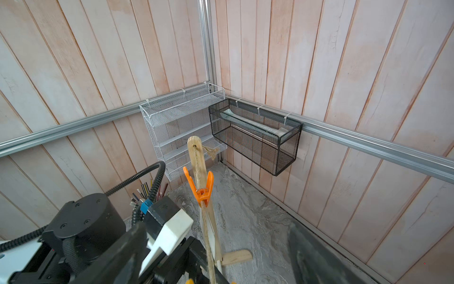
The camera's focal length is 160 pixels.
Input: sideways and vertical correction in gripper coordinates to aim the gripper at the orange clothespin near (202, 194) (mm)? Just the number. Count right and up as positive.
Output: -21, -63
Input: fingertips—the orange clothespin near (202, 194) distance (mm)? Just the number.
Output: 113
